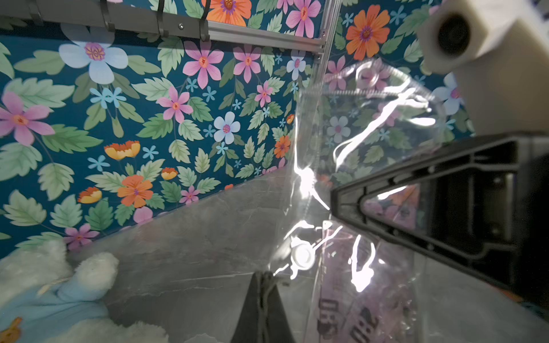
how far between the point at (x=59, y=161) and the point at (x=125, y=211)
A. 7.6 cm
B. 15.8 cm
B
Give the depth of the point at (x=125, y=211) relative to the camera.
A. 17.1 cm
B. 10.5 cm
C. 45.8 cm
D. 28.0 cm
C
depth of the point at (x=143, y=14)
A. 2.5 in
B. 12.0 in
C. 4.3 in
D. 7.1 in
B
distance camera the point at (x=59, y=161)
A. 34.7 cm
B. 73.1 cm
A
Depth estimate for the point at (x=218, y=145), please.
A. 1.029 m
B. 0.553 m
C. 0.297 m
B
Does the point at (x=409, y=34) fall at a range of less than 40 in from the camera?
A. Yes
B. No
A
